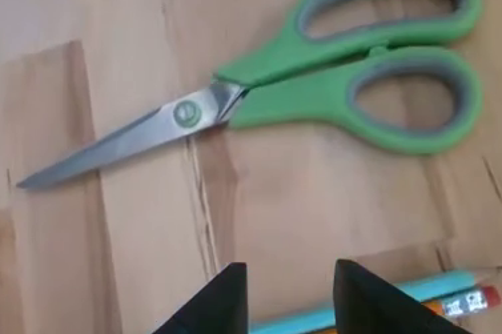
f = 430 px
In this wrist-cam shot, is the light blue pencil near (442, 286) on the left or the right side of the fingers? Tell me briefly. Should be right.
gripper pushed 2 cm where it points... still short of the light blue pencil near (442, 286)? yes
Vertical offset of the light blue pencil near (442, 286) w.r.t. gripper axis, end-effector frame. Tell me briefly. Move 2.3 cm down.
